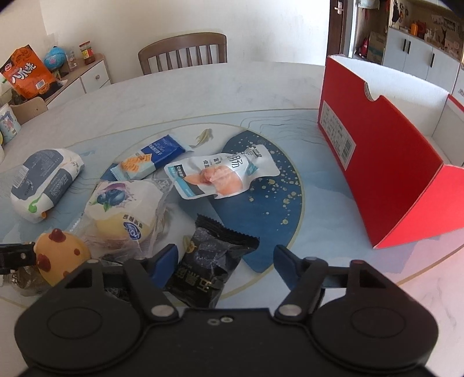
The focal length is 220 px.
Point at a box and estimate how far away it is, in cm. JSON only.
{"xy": [392, 128], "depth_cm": 12.7}
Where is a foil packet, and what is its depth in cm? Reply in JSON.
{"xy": [223, 174], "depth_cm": 21.4}
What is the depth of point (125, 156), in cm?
27.5
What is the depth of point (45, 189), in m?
0.202
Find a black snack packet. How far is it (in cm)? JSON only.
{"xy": [215, 253], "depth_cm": 14.0}
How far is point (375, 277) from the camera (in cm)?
6.5
